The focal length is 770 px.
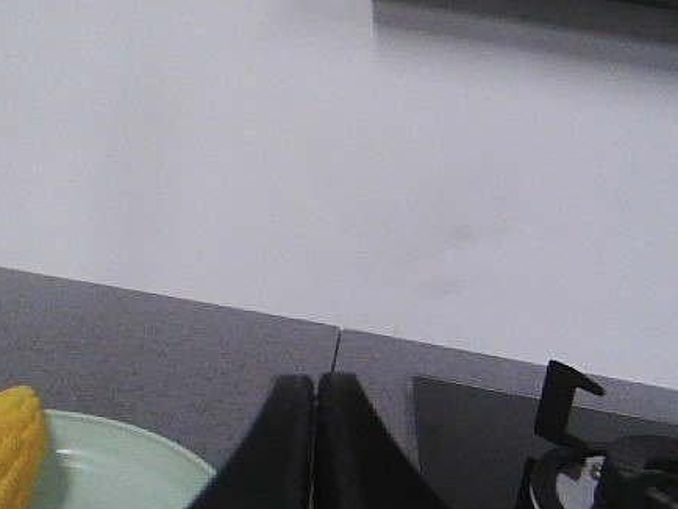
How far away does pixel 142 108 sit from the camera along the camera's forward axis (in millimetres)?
653

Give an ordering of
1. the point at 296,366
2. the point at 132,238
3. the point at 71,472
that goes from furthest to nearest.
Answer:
the point at 132,238
the point at 296,366
the point at 71,472

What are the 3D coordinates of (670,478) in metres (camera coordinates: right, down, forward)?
(0.173, 0.117, 0.416)

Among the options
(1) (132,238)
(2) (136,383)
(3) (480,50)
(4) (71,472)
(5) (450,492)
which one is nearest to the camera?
(4) (71,472)

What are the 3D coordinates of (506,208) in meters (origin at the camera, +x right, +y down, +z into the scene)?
(0.141, -0.039, 0.655)

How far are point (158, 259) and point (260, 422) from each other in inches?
23.65

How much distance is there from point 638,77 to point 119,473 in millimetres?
493

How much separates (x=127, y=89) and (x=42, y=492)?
1.281 feet

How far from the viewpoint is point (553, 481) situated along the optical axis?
0.439 metres

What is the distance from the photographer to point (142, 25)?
2.092 ft

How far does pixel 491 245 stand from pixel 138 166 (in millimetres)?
310

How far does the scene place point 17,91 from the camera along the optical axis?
655 millimetres

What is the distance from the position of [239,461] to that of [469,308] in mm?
601

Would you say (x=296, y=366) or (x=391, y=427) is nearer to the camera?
(x=391, y=427)

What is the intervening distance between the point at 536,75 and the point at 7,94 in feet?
1.454

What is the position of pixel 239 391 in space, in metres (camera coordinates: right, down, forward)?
(-0.066, 0.091, 0.519)

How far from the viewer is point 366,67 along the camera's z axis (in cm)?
63.6

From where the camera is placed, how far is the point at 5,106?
65.9 cm

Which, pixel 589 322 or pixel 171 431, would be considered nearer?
pixel 171 431

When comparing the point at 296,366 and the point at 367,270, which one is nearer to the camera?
the point at 296,366

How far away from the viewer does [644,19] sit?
61.4 centimetres

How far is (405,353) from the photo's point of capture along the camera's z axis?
25.30 inches

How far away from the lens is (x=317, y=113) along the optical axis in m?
0.646
